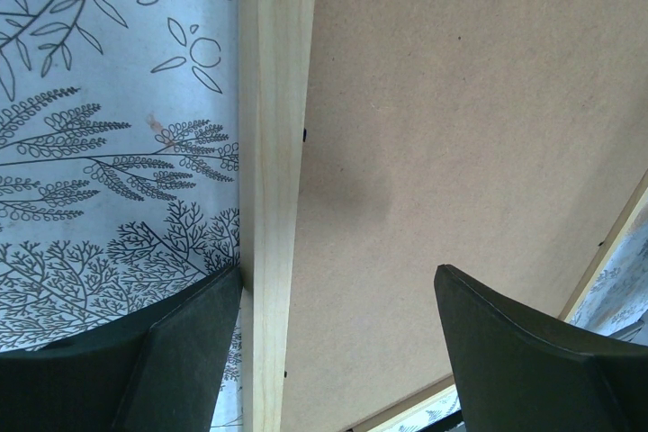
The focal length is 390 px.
### how much to nudge the hand left or right for the leaf-print cloth near x=100, y=148
Options: right: 0.064 meters | left: 0.064 meters
left: 0.064 meters

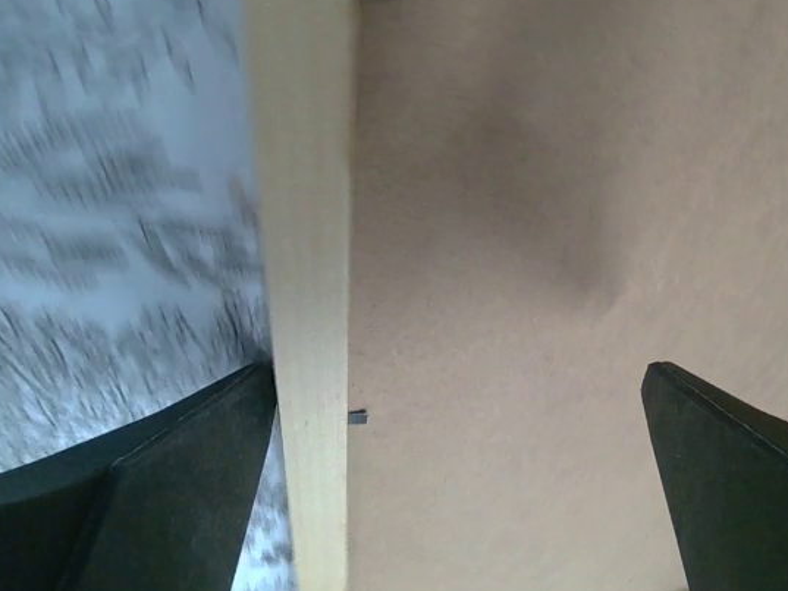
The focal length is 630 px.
### how much to nudge the hand left or right for the leaf-print cloth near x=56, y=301
Options: left: 0.078 meters | right: 0.078 meters
left: 0.078 meters

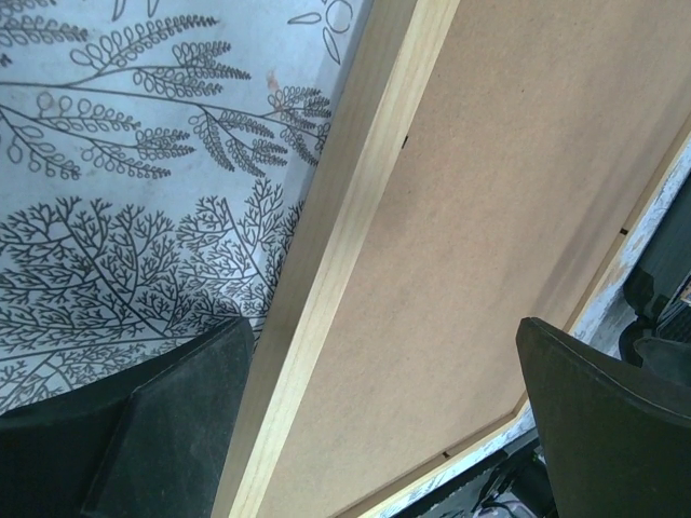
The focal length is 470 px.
### how much to nudge the hand left or right for the leaf-print cloth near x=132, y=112
Options: left: 0.052 meters | right: 0.052 meters
left: 0.052 meters

